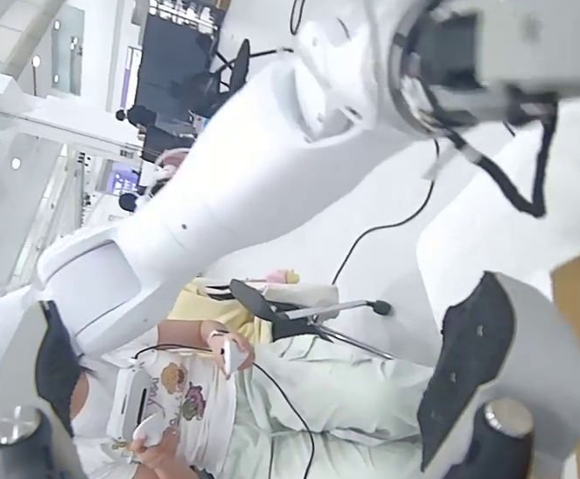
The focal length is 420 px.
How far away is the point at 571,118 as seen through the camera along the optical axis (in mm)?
377

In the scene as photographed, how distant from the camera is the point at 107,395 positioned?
86.9 centimetres

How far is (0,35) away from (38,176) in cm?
176.6

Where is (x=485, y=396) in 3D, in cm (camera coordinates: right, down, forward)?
(3.7, 2.9, 7.6)

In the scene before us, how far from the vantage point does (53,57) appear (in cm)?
549.4

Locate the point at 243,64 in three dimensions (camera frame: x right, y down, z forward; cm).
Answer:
(-35.9, -125.8, 305.0)

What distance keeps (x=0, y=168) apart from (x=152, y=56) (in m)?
2.520

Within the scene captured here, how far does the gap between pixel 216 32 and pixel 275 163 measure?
15.766 ft

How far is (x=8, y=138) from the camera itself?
206.25 inches

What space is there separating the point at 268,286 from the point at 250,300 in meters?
0.170

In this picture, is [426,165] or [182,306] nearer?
[182,306]

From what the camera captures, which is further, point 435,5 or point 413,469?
point 413,469

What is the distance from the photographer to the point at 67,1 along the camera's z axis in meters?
5.356

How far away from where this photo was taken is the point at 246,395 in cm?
90.7

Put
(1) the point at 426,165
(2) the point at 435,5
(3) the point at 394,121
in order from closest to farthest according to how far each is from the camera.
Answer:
(2) the point at 435,5 → (3) the point at 394,121 → (1) the point at 426,165

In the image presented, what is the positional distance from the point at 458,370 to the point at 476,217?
0.392 m

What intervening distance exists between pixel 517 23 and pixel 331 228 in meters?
1.939

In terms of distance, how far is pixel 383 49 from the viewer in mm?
201

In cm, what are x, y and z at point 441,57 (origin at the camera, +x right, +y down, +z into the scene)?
(4.4, -5.5, 12.8)

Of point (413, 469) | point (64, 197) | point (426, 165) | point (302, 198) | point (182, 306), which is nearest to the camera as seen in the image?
point (302, 198)

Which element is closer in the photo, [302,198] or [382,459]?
[302,198]

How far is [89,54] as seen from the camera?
5.552m

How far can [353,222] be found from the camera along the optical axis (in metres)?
1.872
